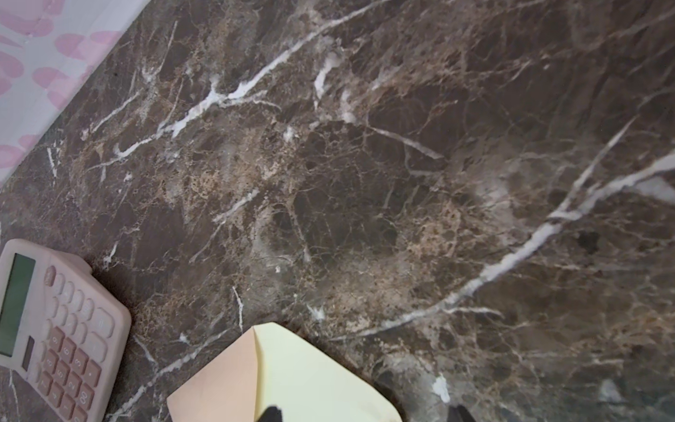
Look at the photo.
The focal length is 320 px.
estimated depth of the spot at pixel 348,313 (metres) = 0.183
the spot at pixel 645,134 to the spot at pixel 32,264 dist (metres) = 0.448
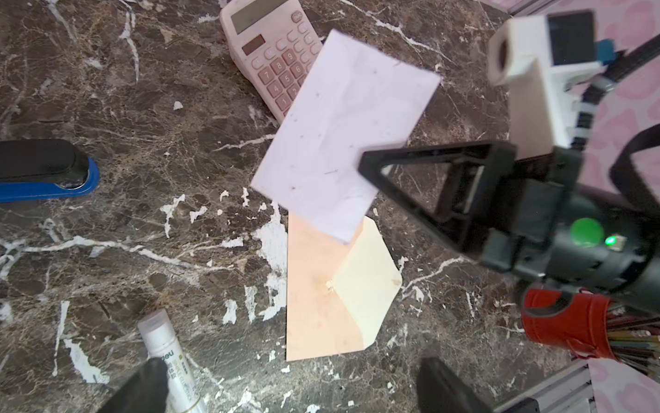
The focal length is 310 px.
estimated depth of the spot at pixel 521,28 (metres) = 0.198
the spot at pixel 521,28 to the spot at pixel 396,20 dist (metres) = 0.385
